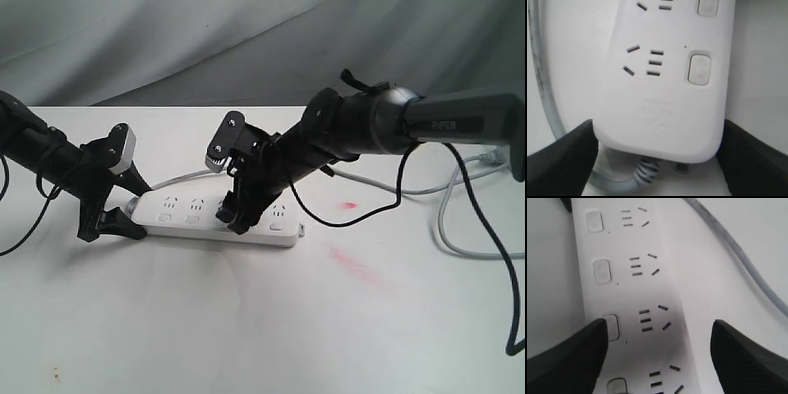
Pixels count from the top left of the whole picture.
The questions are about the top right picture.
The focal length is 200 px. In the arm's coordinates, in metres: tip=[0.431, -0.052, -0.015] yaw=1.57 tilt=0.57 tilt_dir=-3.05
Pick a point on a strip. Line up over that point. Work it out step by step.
Strip: at (662, 106)
Going straight down, the gripper lands at: (659, 142)
Error right in the picture: about 0.003 m
Error up in the picture: about 0.018 m
Picture right, in the arm's axes = (cos(yaw), sin(yaw)) = (cos(1.57), sin(1.57)) = (0.001, 1.000)
Picture up, in the arm's axes = (-sin(yaw), cos(yaw)) = (-1.000, 0.001)
Move = error right * picture right + error up * picture up = 0.003 * (0.001, 1.000) + 0.018 * (-1.000, 0.001) = (-0.018, 0.003) m
Goal = tip + move = (0.431, -0.052) + (-0.018, 0.003) = (0.413, -0.049) m
Length of the move = sqrt((-0.018)^2 + 0.003^2) = 0.018 m
Lined up before moving (within 0.02 m)? 0.018 < 0.02, so yes
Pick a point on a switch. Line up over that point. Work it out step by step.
Switch: at (699, 69)
Going straight down, the gripper lands at: (659, 142)
Error right in the picture: about 0.021 m
Error up in the picture: about 0.037 m
Picture right, in the arm's axes = (cos(yaw), sin(yaw)) = (cos(1.57), sin(1.57)) = (0.001, 1.000)
Picture up, in the arm's axes = (-sin(yaw), cos(yaw)) = (-1.000, 0.001)
Move = error right * picture right + error up * picture up = 0.021 * (0.001, 1.000) + 0.037 * (-1.000, 0.001) = (-0.037, 0.021) m
Goal = tip + move = (0.431, -0.052) + (-0.037, 0.021) = (0.394, -0.031) m
Length of the move = sqrt((-0.037)^2 + 0.021^2) = 0.043 m
Lined up before moving (within 0.02 m)? 0.043 >= 0.02, so no
